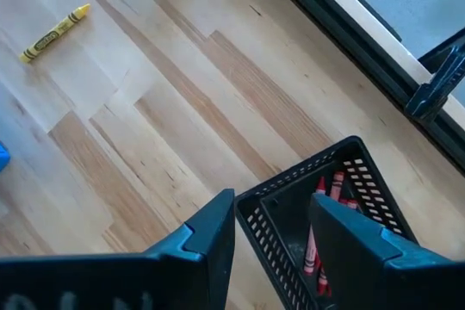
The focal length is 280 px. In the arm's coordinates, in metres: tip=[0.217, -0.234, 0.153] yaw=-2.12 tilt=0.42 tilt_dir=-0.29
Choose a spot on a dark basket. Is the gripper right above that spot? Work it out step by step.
Dark basket: pixel (272, 205)
Going straight down, the gripper lands at: (282, 184)
Gap right in the image ≈ -0.010 m
Gap up in the image ≈ -0.022 m
Image right, in the arm's axes = (cos(yaw), sin(yaw)) = (cos(-2.12), sin(-2.12)) = (-0.522, -0.853)
Image up, in the arm's axes = (-sin(yaw), cos(yaw)) = (0.853, -0.522)
Move = gap right × image right + gap up × image up = -0.010 × (-0.522, -0.853) + (-0.022) × (0.853, -0.522) = (-0.014, 0.020) m
Goal = tip + move = (0.217, -0.234) + (-0.014, 0.020) = (0.203, -0.214) m
Length of the move = √((-0.014)² + 0.020²) = 0.024 m
Lined up (within 0.02 m)? 0.024 ≥ 0.02, so no
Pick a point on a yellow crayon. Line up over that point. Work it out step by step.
Yellow crayon: pixel (75, 16)
Going straight down, the gripper lands at: (282, 184)
Gap right in the image ≈ -0.214 m
Gap up in the image ≈ 0.169 m
Image right, in the arm's axes = (cos(yaw), sin(yaw)) = (cos(-2.12), sin(-2.12)) = (-0.522, -0.853)
Image up, in the arm's axes = (-sin(yaw), cos(yaw)) = (0.853, -0.522)
Move = gap right × image right + gap up × image up = -0.214 × (-0.522, -0.853) + 0.169 × (0.853, -0.522) = (0.256, 0.094) m
Goal = tip + move = (0.217, -0.234) + (0.256, 0.094) = (0.473, -0.140) m
Length of the move = √(0.256² + 0.094²) = 0.273 m
Lined up already (within 0.02 m)? 0.273 ≥ 0.02, so no
